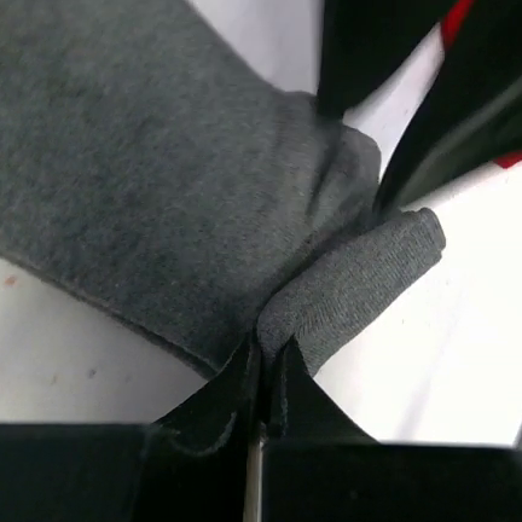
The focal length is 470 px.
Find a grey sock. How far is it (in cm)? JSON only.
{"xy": [125, 155], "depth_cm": 13.1}
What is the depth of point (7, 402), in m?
0.119
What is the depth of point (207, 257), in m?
0.143
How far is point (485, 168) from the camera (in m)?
0.110
